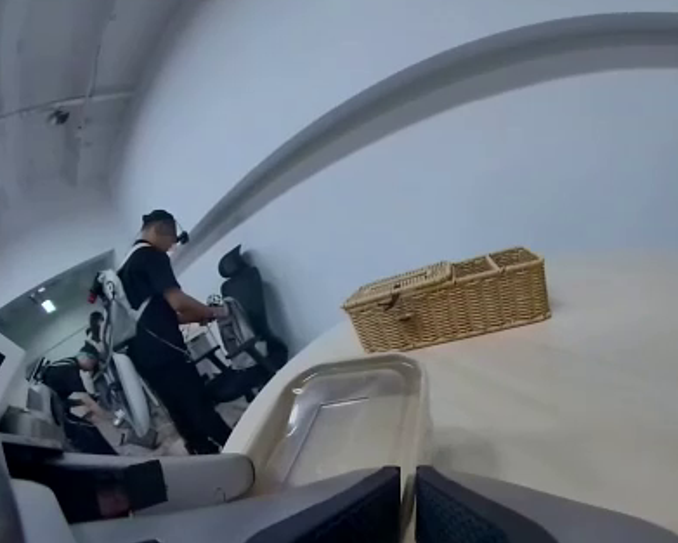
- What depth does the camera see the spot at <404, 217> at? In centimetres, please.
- The z-distance from the camera to the spot at <404, 217> is 118.6 cm.
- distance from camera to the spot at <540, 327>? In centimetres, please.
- The spot at <540, 327> is at a depth of 27.1 cm.
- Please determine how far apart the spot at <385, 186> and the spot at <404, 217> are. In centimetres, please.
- The segment joining the spot at <385, 186> and the spot at <404, 217> has a length of 16.6 cm.
